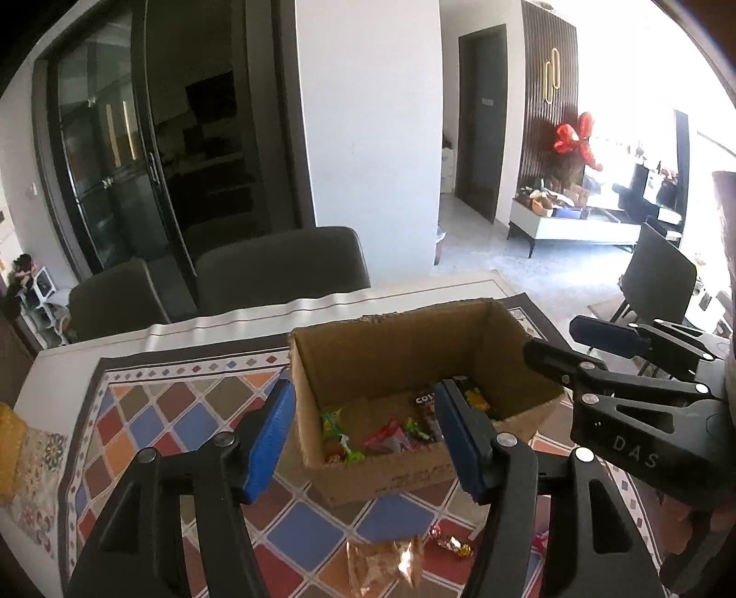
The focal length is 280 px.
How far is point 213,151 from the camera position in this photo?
7.098 feet

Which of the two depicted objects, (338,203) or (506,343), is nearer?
(506,343)

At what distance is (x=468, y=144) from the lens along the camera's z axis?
276.2cm

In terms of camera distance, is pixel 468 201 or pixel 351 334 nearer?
pixel 351 334

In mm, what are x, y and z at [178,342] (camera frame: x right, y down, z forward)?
(-374, 59, 479)

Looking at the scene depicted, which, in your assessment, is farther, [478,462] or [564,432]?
[564,432]

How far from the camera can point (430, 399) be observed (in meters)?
0.36

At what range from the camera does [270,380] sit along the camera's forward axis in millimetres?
412

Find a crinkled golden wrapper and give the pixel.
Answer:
(384,563)

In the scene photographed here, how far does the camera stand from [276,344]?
47.2 cm

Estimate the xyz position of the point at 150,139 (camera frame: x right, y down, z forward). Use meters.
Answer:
(-0.984, -0.800, 0.830)

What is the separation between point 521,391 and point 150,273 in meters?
0.82

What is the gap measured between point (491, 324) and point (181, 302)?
5.696 ft

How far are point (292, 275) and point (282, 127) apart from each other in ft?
2.86

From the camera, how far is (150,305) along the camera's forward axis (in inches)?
23.29

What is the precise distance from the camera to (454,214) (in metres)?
2.73

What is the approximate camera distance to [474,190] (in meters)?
2.95

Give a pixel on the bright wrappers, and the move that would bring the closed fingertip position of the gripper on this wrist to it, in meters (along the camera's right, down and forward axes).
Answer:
(391, 433), offset (0.033, 0.111, 0.191)

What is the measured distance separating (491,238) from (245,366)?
2.43 metres

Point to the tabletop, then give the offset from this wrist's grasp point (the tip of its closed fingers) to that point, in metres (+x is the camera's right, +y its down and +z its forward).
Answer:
(183, 405), offset (-0.291, 0.115, 0.240)
